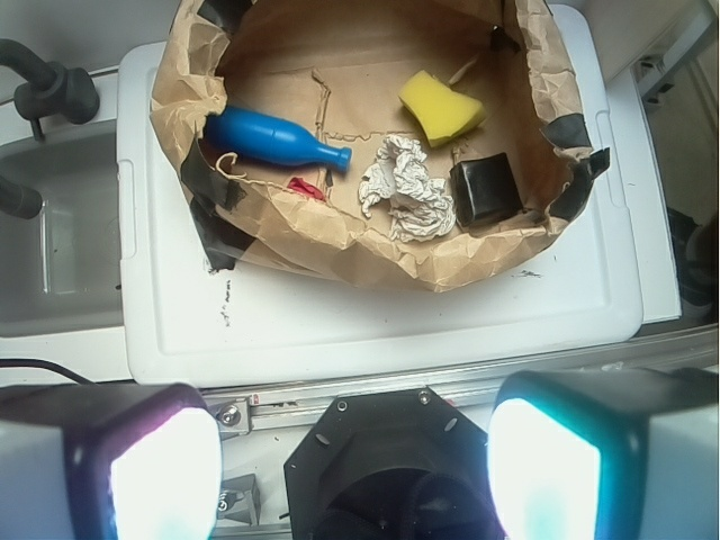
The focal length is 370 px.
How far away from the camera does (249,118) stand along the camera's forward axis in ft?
0.866

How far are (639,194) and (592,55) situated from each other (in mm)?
125

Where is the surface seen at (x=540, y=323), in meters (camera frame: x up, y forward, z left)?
(-0.037, 0.280, -0.152)

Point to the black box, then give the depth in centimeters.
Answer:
(484,189), 26.7 centimeters

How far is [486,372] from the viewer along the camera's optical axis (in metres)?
0.279

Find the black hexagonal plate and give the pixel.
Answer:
(383,461)

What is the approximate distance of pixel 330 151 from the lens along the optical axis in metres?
0.275

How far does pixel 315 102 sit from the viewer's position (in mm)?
295

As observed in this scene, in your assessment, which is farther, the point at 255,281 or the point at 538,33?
the point at 255,281

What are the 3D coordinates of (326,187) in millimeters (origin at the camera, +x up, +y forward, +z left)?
(69, 292, 12)

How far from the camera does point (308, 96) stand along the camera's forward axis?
29.5 centimetres

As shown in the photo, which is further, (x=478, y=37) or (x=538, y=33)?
(x=478, y=37)

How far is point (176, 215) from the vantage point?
29.0cm

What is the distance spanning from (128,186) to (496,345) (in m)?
0.316

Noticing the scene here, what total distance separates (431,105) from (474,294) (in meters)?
0.144

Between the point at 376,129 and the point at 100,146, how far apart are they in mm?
239

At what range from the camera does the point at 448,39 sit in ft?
0.926

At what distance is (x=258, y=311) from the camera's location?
0.283 meters

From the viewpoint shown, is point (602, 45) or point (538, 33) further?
point (602, 45)
